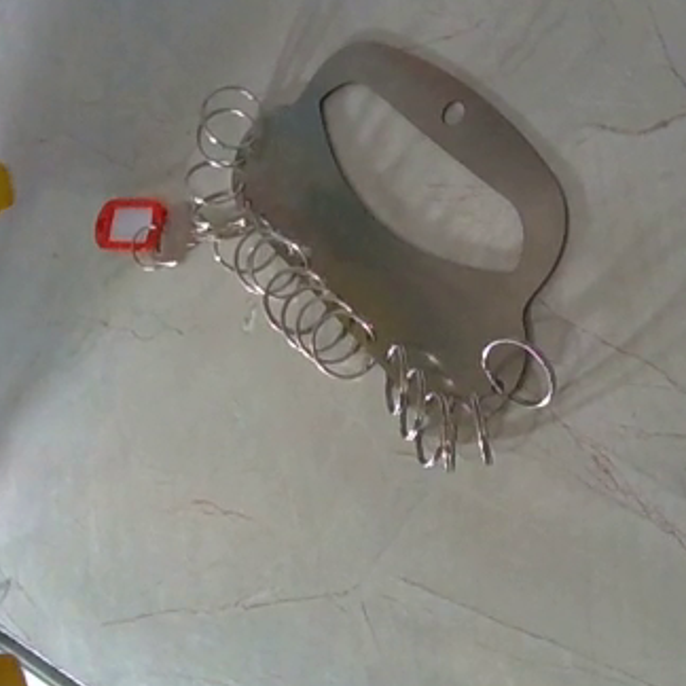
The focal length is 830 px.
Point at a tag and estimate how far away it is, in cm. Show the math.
Location: (128, 223)
Endpoints: (132, 197), (132, 253)
Span in the image = 253 - 197 = 56 px
True span ≈ 2.4 cm
Distance from the camera = focal length · true span / span in the image = 830 · 2.4 / 56 = 35.6 cm
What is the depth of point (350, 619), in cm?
26.8
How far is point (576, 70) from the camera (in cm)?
23.7
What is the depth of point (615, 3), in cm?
23.2
